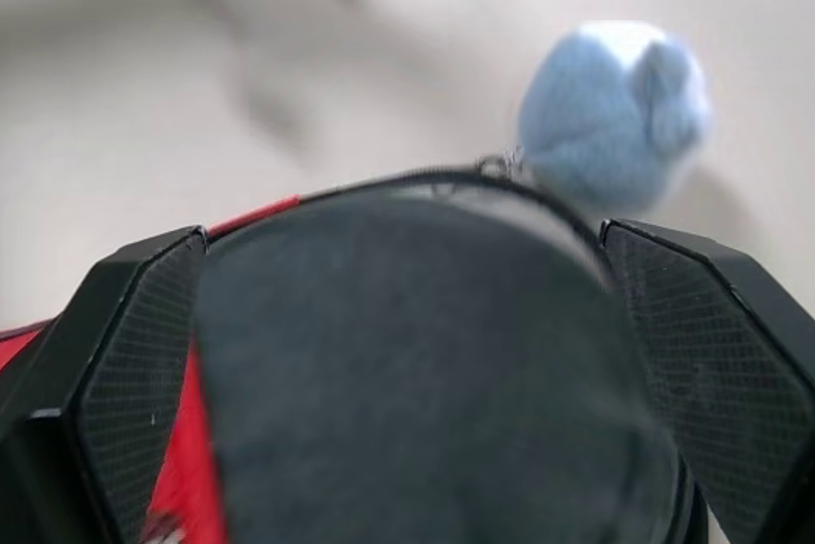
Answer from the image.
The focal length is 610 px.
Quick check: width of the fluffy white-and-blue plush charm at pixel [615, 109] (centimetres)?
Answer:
It's about 6.9 cm across.
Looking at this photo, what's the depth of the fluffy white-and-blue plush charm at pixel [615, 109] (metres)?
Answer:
Depth: 0.232 m.
